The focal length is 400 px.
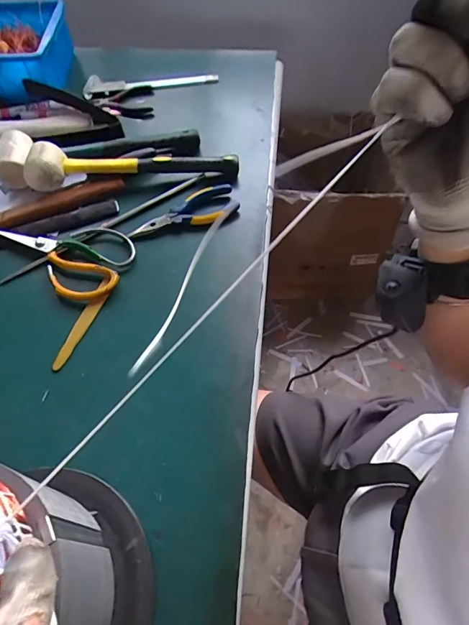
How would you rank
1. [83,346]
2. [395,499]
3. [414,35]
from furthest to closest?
[83,346]
[395,499]
[414,35]

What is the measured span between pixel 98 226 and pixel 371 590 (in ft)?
1.650

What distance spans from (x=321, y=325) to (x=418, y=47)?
122.8 cm

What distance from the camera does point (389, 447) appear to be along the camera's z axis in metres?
0.470

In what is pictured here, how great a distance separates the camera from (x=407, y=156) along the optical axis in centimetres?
23.7

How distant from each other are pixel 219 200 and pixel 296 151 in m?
0.957

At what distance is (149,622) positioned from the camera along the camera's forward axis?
305 millimetres

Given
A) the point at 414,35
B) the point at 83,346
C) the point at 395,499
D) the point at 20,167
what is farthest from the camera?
the point at 20,167

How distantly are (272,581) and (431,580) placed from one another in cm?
83.8

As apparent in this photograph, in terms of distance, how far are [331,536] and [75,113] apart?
0.713 m

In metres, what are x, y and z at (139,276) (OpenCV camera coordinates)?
(-0.117, -0.044, 0.493)

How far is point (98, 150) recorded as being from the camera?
610mm

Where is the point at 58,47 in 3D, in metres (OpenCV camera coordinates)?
(-0.302, -0.457, 0.691)

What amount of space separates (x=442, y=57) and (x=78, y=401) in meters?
0.400

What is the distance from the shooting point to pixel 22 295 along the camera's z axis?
1.525ft

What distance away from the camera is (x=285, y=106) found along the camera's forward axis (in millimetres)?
1083

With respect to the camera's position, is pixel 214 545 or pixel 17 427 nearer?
pixel 214 545

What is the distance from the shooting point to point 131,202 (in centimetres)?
57.3

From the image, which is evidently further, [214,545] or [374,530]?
[374,530]

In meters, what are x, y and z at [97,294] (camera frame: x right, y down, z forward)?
(-0.157, -0.021, 0.462)

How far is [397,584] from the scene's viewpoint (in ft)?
0.955

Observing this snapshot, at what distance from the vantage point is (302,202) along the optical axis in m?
1.040
